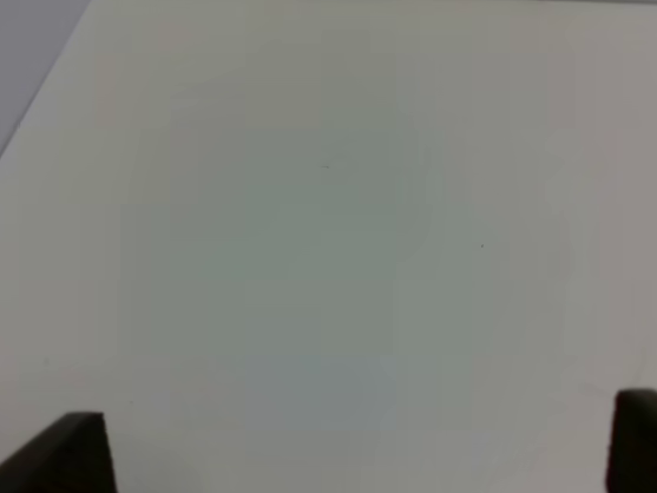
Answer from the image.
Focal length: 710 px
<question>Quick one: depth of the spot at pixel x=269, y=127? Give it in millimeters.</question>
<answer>501 millimeters</answer>
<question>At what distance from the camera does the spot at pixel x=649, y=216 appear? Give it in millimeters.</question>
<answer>450 millimeters</answer>
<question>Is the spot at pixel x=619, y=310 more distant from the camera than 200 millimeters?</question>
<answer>yes</answer>
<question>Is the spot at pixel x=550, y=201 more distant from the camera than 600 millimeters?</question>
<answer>no</answer>
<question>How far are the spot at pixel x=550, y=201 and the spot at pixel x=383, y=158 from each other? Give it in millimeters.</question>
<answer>111 millimeters</answer>
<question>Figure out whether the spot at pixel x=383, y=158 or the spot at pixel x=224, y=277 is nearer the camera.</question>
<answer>the spot at pixel x=224, y=277</answer>
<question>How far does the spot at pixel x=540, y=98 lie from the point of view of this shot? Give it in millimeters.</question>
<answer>527 millimeters</answer>
